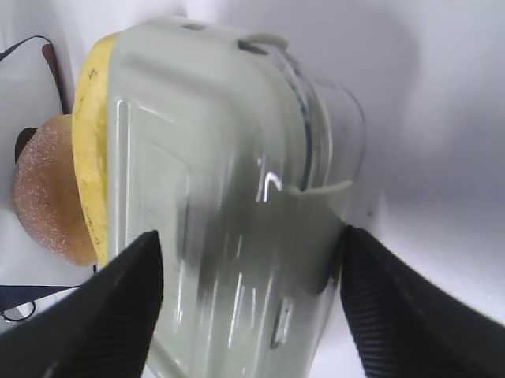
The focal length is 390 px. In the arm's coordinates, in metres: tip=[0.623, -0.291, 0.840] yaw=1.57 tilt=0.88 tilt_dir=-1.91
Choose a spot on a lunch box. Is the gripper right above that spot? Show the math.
Lunch box: pixel (229, 213)
Spot straight below the gripper: (250, 255)
Error right in the image ≈ 0.005 m (measured parallel to the ground, though from here the point appears left of the landing spot)
Error up in the image ≈ 0.017 m
Image right, in the arm's axes = (cos(yaw), sin(yaw)) = (cos(1.57), sin(1.57)) = (0.001, 1.000)
Image up, in the arm's axes = (-sin(yaw), cos(yaw)) = (-1.000, 0.001)
Move = error right * image right + error up * image up = 0.005 * (0.001, 1.000) + 0.017 * (-1.000, 0.001) = (-0.017, 0.005) m
Goal = tip + move = (0.623, -0.291) + (-0.017, 0.005) = (0.606, -0.286) m
Distance to move = sqrt((-0.017)^2 + 0.005^2) = 0.018 m
Lined up (within 0.02 m)? 0.018 < 0.02, so yes
